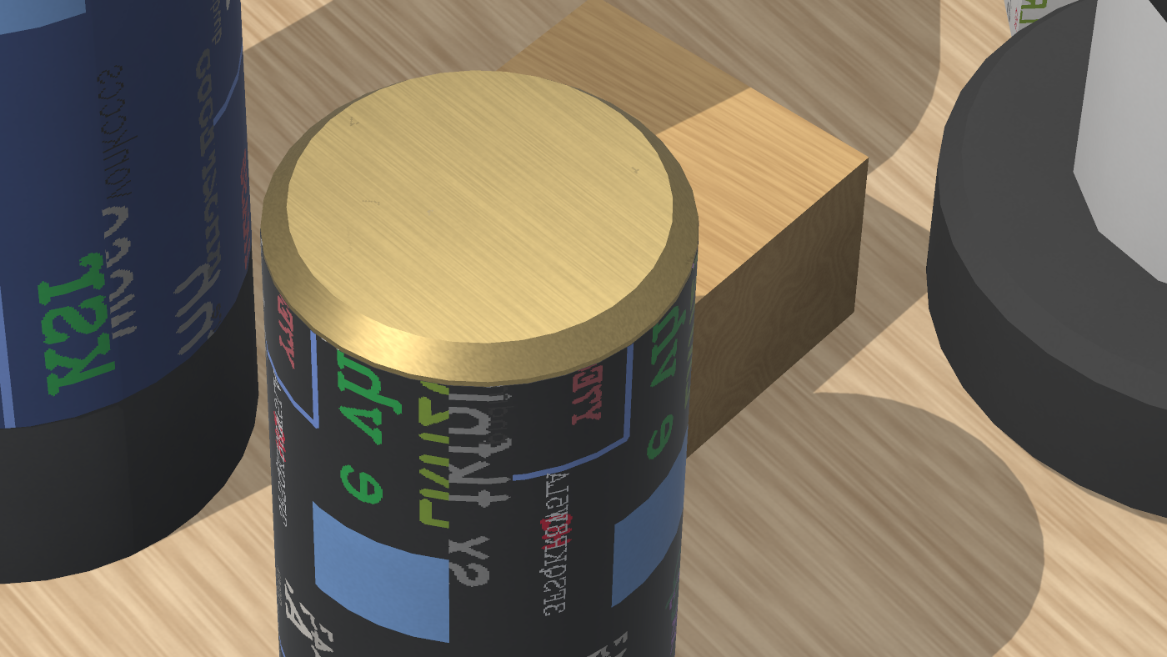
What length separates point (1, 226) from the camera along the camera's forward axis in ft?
2.303

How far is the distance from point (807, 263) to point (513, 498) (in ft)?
0.470

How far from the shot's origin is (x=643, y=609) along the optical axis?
0.697 meters

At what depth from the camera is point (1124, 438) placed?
30.18 inches

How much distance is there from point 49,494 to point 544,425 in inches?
5.25

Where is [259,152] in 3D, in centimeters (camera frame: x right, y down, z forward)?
(-6.2, -3.4, 84.0)

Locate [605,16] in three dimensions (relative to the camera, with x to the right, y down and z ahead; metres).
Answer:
(0.004, -0.057, 0.810)

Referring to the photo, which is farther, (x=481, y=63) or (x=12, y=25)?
(x=481, y=63)

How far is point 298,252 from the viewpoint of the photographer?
2.136 ft

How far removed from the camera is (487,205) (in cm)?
65.9

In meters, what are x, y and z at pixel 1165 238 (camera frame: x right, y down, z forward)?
(0.101, -0.016, 0.765)

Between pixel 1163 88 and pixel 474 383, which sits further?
pixel 1163 88

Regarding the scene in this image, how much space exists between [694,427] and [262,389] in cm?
8.0

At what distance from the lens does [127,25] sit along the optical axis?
0.684 m

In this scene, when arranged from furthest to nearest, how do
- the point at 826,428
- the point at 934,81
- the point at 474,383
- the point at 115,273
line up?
the point at 934,81, the point at 826,428, the point at 115,273, the point at 474,383

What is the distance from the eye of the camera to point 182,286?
73.5 cm

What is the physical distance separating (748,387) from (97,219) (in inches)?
5.54

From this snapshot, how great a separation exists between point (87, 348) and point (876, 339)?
0.159 meters

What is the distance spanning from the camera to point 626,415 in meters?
0.657

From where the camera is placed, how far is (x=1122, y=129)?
0.761 metres

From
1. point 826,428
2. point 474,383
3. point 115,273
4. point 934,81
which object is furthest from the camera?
point 934,81

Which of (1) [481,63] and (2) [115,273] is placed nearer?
(2) [115,273]

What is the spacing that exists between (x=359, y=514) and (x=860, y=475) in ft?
0.475
